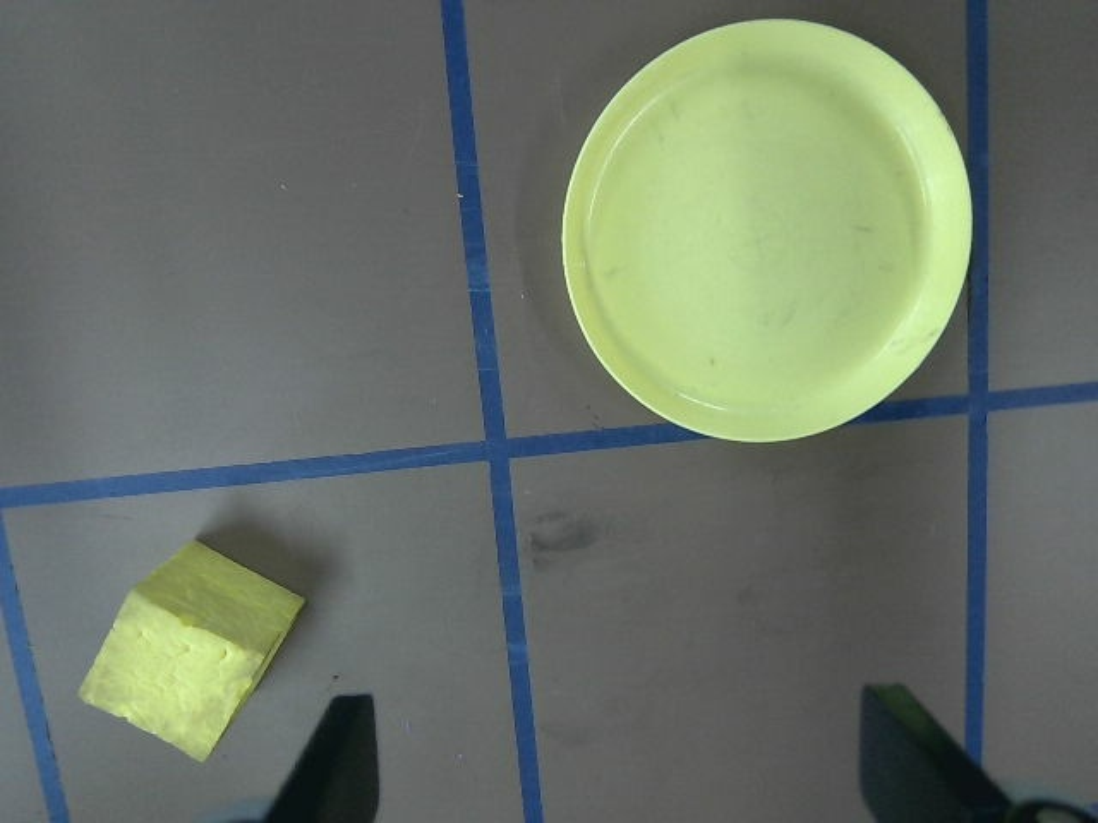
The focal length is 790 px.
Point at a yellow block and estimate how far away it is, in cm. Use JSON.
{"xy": [191, 648], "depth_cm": 33.1}
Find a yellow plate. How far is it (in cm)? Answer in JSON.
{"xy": [767, 228], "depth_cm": 36.7}
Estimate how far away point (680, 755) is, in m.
0.417
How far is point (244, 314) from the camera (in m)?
0.366
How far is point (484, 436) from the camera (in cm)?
38.1
